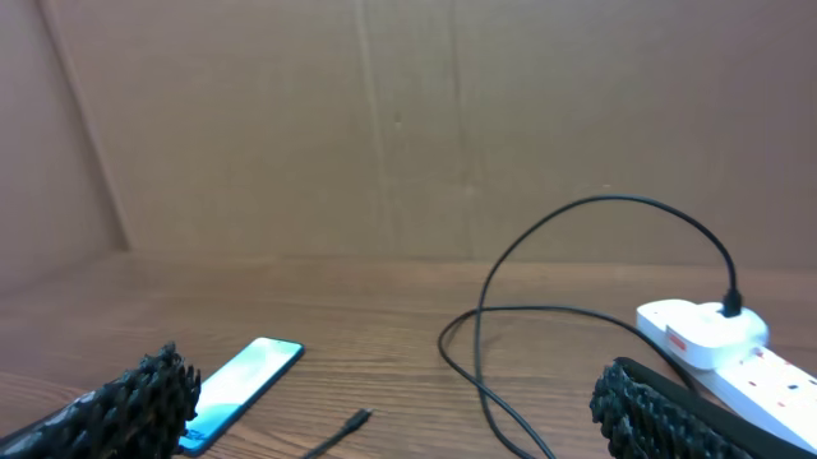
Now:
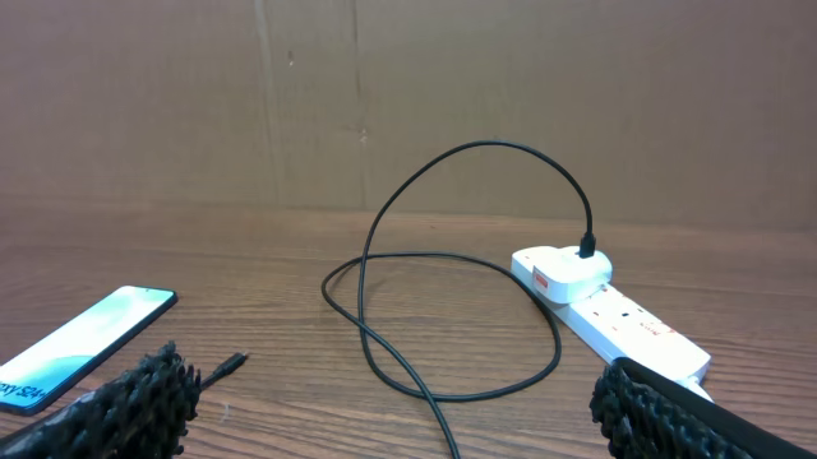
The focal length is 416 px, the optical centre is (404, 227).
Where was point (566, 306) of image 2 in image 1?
[710, 372]
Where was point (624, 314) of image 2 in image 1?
[792, 386]
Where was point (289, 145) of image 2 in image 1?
[397, 201]
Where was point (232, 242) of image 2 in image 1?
[349, 295]
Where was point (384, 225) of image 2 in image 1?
[496, 277]
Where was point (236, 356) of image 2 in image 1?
[361, 412]
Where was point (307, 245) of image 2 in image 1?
[417, 297]
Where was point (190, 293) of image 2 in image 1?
[314, 346]
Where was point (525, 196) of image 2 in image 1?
[645, 242]
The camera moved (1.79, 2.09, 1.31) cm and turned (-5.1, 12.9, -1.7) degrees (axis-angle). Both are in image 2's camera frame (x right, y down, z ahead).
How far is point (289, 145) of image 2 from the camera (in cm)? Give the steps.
In image 1: (397, 201)
Lens distortion: small
Without the rotation = (397, 201) rotated by (5.1, -12.9, 1.7) degrees = (302, 160)
Disparity in y = 160 - 145 = 15 px
Pixels from centre = 160 - 227 = -67 px
Depth = (focal length * move down - pixels from centre * move ahead) / disparity = (416 * 2.09 - (-67) * 1.31) / 15 = (869.44 - (-87.77)) / 15 = 957.21 / 15 = 63.8 cm
